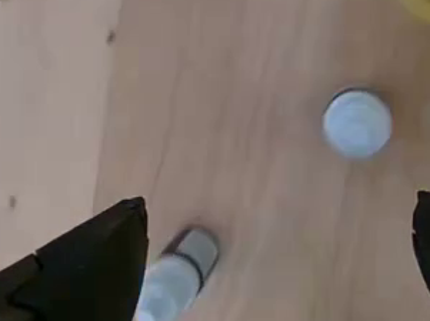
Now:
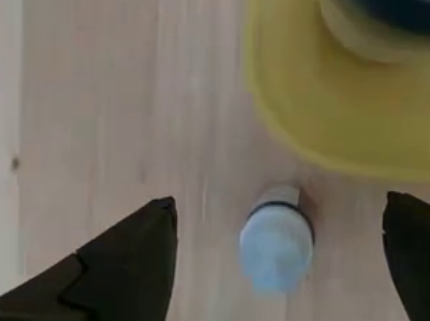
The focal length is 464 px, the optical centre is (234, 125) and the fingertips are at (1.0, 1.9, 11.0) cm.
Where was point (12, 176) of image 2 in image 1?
[107, 47]
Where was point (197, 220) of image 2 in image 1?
[278, 103]
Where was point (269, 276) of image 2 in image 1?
[344, 150]
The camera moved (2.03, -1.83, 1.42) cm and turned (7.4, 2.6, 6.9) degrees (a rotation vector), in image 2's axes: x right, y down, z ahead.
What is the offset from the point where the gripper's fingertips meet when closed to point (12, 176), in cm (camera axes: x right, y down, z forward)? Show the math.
Same point in image 1: (107, 47)
Lens distortion: small
Corrected for the turn = (107, 47) rotated by (-7.4, -2.6, -6.9) degrees = (81, 124)
Disparity in x = 81 - 12 = 69 px
Pixels from centre = 81 - 234 = -153 px
Depth = (focal length * move right - pixels from centre * move ahead) / disparity = (464 * 2.03 - (-153) * 1.42) / 69 = (941.92 - (-217.26)) / 69 = 1159.18 / 69 = 16.8 cm
Right of the camera = (x - centre x) * depth / focal length = (12 - 234) * 16.8 / 464 = -8.0 cm
Down from the camera = (y - centre y) * depth / focal length = (176 - 125) * 16.8 / 464 = 1.8 cm
From the fingertips = (right, down, depth) - fingertips = (-8.0, 1.8, 16.8) - (1.0, 1.9, 11.0) = (-9.0, -0.1, 5.8) cm
Would the fingertips close on that exact spot? no
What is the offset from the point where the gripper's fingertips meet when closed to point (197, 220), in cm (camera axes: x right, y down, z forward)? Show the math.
Same point in image 1: (278, 103)
Lens distortion: small
Corrected for the turn = (278, 103) rotated by (-7.4, -2.6, -6.9) degrees = (258, 159)
Disparity in x = 258 - 197 = 61 px
Pixels from centre = 258 - 234 = 24 px
Depth = (focal length * move right - pixels from centre * move ahead) / disparity = (464 * 2.03 - 24 * 1.42) / 61 = (941.92 - 34.08) / 61 = 907.84 / 61 = 14.9 cm
Right of the camera = (x - centre x) * depth / focal length = (197 - 234) * 14.9 / 464 = -1.2 cm
Down from the camera = (y - centre y) * depth / focal length = (220 - 125) * 14.9 / 464 = 3.1 cm
From the fingertips = (right, down, depth) - fingertips = (-1.2, 3.1, 14.9) - (1.0, 1.9, 11.0) = (-2.2, 1.2, 3.9) cm
Would the fingertips close on that exact spot? no
